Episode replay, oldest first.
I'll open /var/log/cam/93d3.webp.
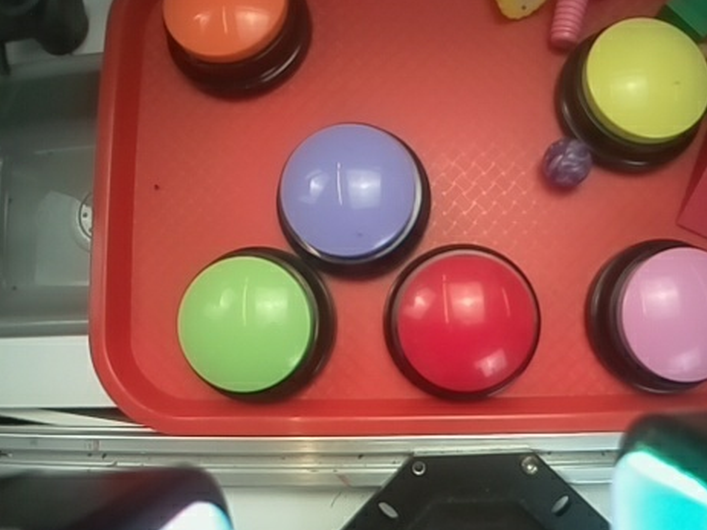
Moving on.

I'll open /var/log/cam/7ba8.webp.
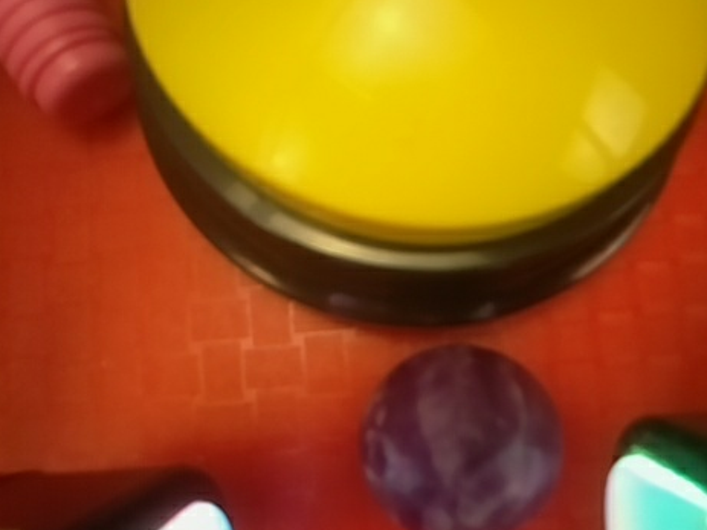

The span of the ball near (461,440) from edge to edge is 2.5 cm.
